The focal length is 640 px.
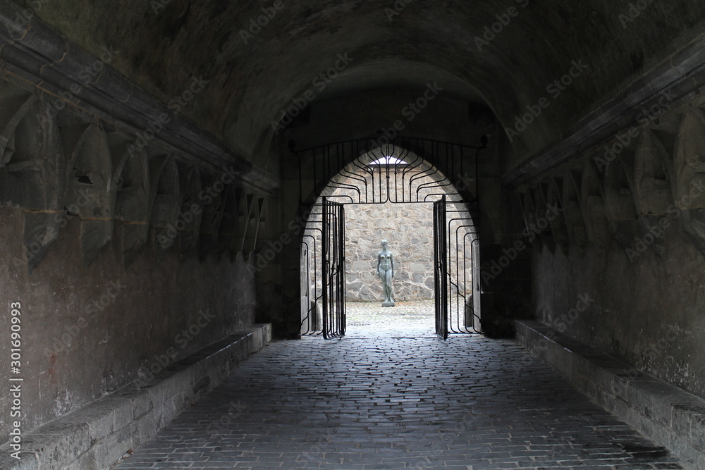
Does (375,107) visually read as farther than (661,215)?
Yes

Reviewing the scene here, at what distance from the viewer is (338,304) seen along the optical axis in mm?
9766

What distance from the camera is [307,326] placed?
9.92m

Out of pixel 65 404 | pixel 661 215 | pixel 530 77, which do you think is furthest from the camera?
pixel 530 77

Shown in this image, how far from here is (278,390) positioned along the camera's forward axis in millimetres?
5672

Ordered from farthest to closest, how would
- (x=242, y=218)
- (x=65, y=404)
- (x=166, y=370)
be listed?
(x=242, y=218) → (x=166, y=370) → (x=65, y=404)

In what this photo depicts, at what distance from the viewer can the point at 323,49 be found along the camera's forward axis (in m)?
6.95

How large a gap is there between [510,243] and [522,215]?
1.90 ft

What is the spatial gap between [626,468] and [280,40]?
15.0ft

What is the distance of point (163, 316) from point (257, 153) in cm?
311

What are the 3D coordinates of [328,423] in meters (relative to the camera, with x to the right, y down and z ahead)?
(-0.17, 1.35, 4.58)

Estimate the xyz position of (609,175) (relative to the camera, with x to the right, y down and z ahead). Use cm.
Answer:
(194, -45, 487)

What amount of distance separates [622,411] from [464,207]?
508cm

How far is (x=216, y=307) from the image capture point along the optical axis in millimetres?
6836

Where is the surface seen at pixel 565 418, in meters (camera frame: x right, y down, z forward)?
(1.51, 1.30, 4.57)

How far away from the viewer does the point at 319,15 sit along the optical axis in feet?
19.2

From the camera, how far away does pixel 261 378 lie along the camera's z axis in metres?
6.21

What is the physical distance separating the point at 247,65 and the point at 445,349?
424 cm

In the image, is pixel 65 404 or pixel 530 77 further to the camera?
pixel 530 77

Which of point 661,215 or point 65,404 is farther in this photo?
point 661,215

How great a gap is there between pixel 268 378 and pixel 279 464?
8.55 ft

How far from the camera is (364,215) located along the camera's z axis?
1684 centimetres

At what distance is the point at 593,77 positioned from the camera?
16.2ft
